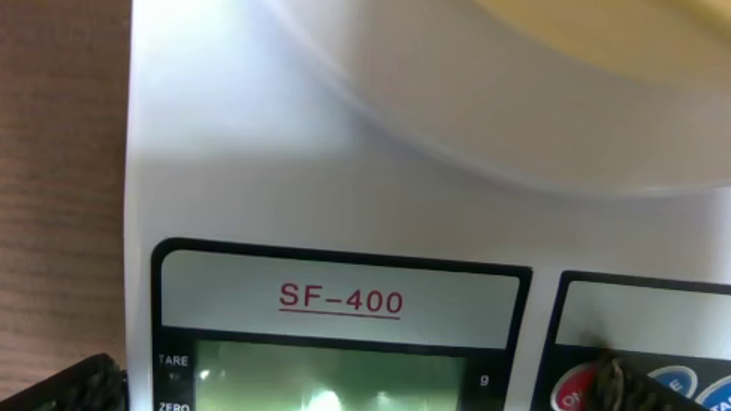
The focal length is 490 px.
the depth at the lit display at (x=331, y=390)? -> 3.6in
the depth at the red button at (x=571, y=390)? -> 3.7in
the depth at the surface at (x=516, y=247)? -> 3.4in
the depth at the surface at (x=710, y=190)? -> 3.4in
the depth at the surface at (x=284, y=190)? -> 3.3in
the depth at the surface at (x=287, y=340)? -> 3.5in
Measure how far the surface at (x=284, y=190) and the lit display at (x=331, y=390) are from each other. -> 1.6in
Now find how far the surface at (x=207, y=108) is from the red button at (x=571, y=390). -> 3.4in
